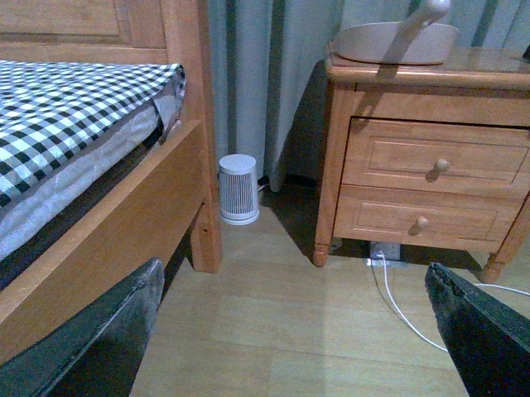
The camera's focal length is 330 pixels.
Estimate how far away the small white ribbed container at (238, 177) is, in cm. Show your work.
Physical size ~ 21.2 cm
Edges: (237, 154), (240, 224)
Size in the image = sqrt((240 - 237)**2 + (224 - 154)**2) = 70 px
Depth = focal length * physical size / size in the image = 330 * 21.2 / 70 = 99.9 cm
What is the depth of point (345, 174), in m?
0.70
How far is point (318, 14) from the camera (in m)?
0.83
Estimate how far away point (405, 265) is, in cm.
84.3
